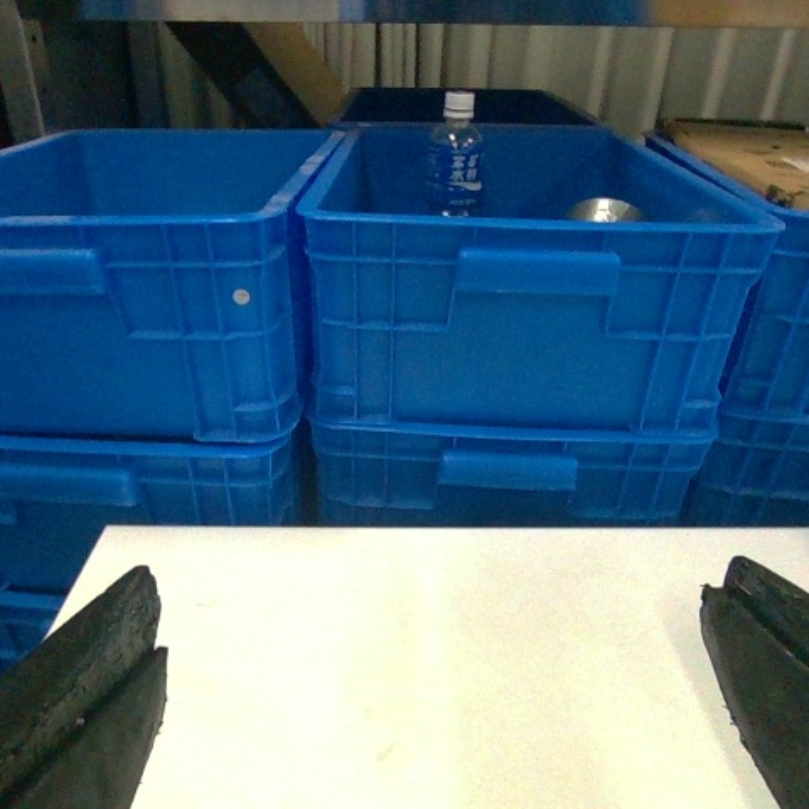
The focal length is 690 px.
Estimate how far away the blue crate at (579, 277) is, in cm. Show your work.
True size ≈ 29.3 cm
Endpoints: (314, 273), (754, 280)
Apparent size = √((754 − 314)² + (280 − 273)²) = 440 px
Distance from the camera = focal length × true size ÷ apparent size = 690 × 29.3 ÷ 440 = 45.9 cm
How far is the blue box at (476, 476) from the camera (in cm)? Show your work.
True size ≈ 29.3 cm
Endpoints: (318, 470), (687, 486)
Apparent size = √((687 − 318)² + (486 − 470)²) = 369 px
Distance from the camera = focal length × true size ÷ apparent size = 690 × 29.3 ÷ 369 = 54.8 cm
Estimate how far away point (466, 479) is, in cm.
51.7
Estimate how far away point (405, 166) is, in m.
0.795
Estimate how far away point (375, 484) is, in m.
0.547
